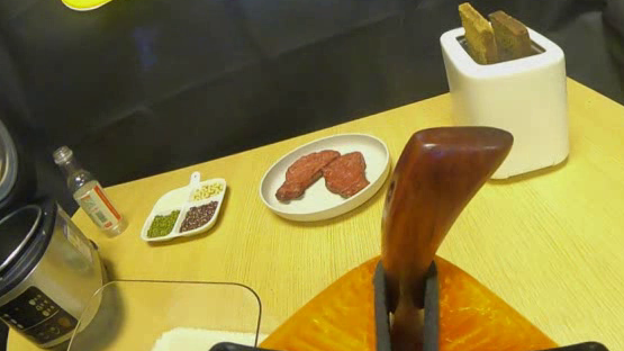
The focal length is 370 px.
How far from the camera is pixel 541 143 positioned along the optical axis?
13.55 inches

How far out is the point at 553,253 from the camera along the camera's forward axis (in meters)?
0.28

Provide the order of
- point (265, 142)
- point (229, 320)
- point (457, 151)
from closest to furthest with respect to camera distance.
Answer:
point (457, 151) < point (229, 320) < point (265, 142)

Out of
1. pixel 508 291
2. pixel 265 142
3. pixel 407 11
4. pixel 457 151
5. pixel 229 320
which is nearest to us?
pixel 457 151

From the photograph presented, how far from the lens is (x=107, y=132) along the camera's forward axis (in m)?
0.85

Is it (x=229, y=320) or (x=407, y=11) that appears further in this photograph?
(x=407, y=11)

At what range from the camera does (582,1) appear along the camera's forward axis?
0.58m

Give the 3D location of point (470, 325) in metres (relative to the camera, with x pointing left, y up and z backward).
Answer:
(-0.042, -0.054, -0.092)

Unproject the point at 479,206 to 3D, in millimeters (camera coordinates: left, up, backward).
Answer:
(-188, -46, -381)

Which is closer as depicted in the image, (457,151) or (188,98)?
(457,151)

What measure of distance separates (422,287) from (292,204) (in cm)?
40.0

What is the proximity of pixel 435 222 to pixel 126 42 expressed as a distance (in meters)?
0.86

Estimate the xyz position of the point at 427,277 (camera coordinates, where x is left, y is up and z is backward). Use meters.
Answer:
(-0.039, -0.043, -0.120)

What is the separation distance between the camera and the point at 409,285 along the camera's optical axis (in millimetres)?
121

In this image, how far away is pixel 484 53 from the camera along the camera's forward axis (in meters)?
0.33

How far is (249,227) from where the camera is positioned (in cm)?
51.3

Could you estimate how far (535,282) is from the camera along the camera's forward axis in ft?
0.87

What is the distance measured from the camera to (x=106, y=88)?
30.95 inches

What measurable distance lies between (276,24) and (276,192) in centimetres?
41.4

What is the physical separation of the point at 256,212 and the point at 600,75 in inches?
32.88

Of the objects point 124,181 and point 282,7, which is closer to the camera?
point 282,7

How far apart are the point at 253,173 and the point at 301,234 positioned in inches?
8.73

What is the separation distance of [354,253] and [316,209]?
0.345 feet
